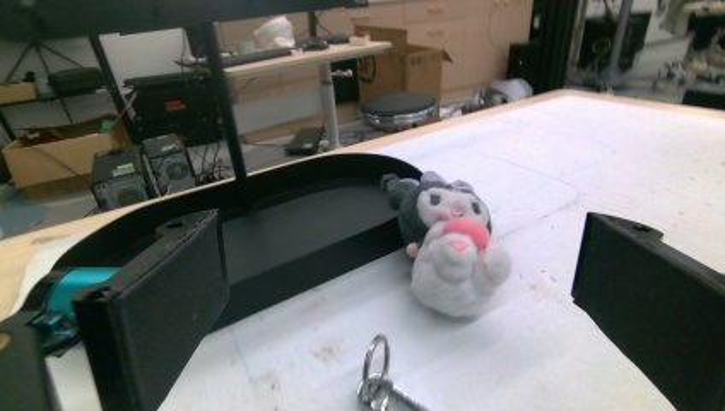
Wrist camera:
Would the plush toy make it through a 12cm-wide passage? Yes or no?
Yes.
